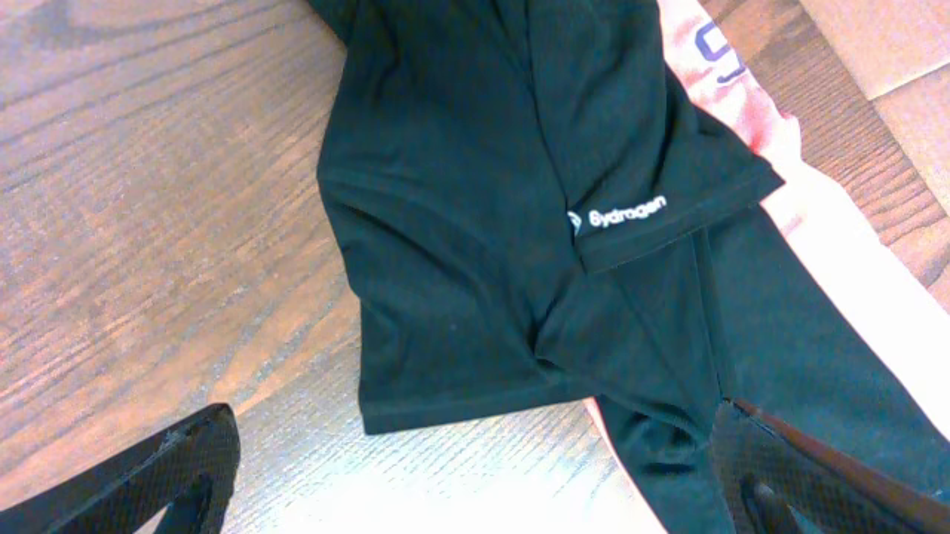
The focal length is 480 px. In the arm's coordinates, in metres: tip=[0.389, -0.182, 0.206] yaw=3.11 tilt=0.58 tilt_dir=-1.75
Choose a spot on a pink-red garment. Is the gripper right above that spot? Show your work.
Pink-red garment: at (876, 291)
Going straight down, the gripper lands at: (438, 367)
Error right in the picture ≈ 0.304 m
Error up in the picture ≈ 0.053 m
Picture right, in the arm's axes = (cos(yaw), sin(yaw)) = (cos(3.11), sin(3.11)) = (-1.000, 0.032)
Picture up, in the arm's axes = (-sin(yaw), cos(yaw)) = (-0.032, -1.000)
Move = error right × picture right + error up × picture up = 0.304 × (-1.000, 0.032) + 0.053 × (-0.032, -1.000) = (-0.306, -0.043) m
New position = tip + move = (0.389, -0.182) + (-0.306, -0.043) = (0.083, -0.225) m
Length of the move = √((-0.306)² + (-0.043)²) = 0.309 m
Lined up (within 0.02 m)? 0.309 ≥ 0.02, so no
